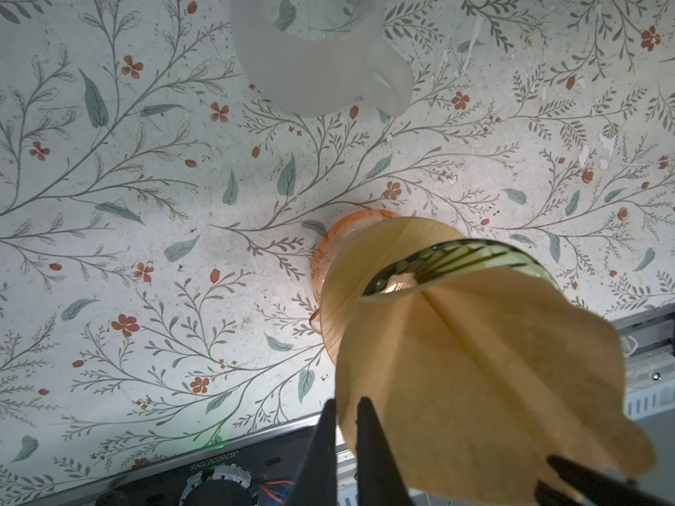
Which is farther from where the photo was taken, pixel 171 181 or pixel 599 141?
pixel 599 141

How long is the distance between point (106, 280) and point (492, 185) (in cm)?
33.4

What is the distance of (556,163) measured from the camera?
0.832 feet

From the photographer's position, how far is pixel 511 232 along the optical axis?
0.862 ft

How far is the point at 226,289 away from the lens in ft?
0.81

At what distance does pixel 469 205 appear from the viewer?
9.96 inches

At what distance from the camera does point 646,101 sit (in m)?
0.25

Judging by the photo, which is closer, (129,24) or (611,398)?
(611,398)

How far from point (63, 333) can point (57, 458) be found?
113 millimetres

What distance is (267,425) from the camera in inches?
10.84

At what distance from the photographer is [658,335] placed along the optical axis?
0.30m

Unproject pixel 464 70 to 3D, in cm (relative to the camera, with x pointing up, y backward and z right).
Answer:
(14.0, -23.0, 10.4)

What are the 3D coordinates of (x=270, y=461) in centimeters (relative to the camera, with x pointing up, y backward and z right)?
(-18.7, -27.5, -6.4)

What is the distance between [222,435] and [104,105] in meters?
0.27

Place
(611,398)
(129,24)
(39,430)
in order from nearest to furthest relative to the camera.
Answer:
(611,398) < (129,24) < (39,430)

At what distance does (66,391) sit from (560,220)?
1.526 ft

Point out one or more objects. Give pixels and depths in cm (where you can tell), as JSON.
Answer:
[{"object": "frosted white cup", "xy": [317, 57]}, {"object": "coffee filter", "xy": [467, 372]}, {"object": "dripper", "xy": [459, 258], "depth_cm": 9.9}]

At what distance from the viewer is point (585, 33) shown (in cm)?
23.4
